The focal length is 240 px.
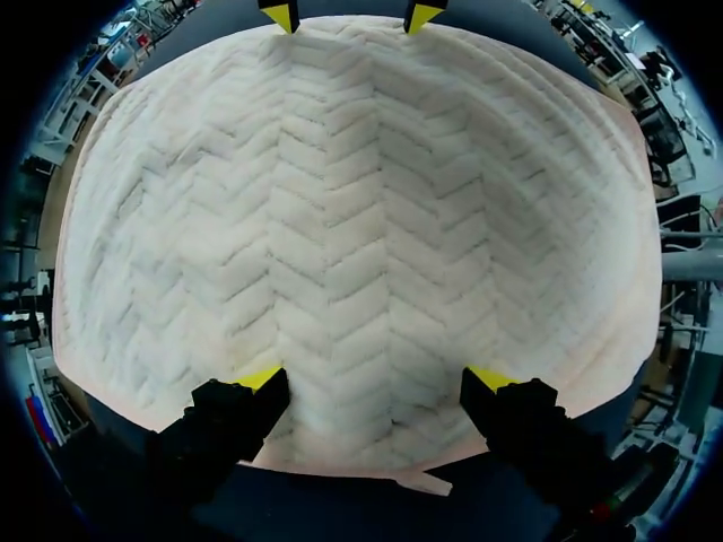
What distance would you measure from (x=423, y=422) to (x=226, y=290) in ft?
0.37

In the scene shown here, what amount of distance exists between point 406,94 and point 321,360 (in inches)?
5.56

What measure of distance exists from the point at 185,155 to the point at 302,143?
72 millimetres

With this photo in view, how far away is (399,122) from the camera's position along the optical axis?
10.0 centimetres

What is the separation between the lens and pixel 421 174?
0.10 m

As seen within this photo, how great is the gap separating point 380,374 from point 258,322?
5.8 cm

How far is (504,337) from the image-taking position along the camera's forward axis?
0.344 ft

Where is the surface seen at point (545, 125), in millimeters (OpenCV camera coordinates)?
(123, -109, 109)

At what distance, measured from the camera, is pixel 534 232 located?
10.7 centimetres

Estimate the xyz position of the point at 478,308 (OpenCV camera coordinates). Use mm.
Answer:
(50, 14, 104)

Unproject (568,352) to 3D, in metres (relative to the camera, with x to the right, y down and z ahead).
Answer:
(0.126, 0.047, 0.109)

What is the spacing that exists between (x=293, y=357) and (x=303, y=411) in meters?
0.03

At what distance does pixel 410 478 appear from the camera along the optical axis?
9.9 cm

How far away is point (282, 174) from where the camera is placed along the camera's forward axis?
0.316 ft

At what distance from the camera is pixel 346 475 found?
9.6 cm

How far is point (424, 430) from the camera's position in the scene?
0.331ft

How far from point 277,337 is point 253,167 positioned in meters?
0.08

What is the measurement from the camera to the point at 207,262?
3.65 inches
